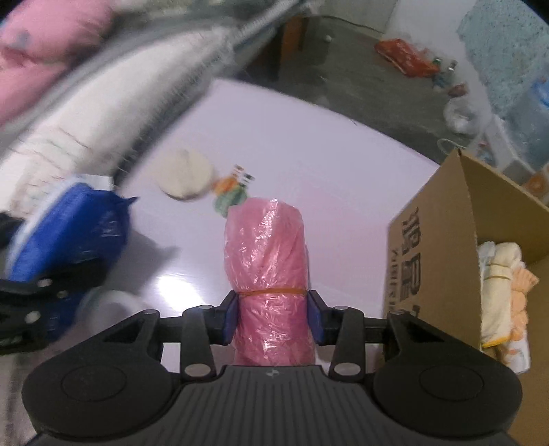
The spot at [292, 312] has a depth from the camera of 129 millimetres.
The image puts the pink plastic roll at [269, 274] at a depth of 136 millimetres.
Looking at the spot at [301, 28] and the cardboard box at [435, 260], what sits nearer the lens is the cardboard box at [435, 260].
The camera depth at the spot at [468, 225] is 114 millimetres.
